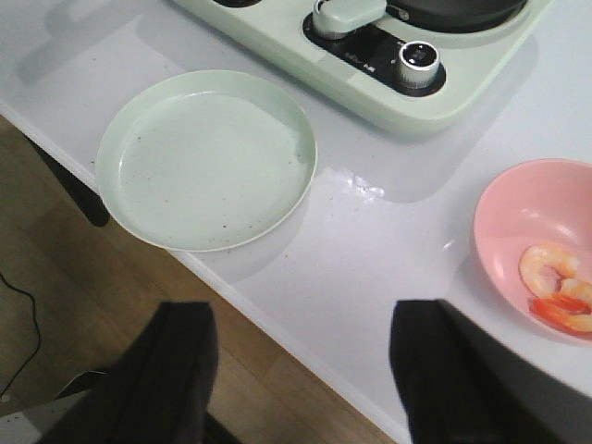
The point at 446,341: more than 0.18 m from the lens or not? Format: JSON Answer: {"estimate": false}
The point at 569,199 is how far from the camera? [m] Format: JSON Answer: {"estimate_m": 0.346}
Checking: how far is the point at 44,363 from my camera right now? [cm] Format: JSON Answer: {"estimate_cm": 109.3}
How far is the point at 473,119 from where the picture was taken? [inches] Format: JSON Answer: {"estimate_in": 16.8}
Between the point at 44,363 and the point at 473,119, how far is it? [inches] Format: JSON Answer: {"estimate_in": 43.4}
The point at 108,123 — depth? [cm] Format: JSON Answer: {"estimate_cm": 43.1}
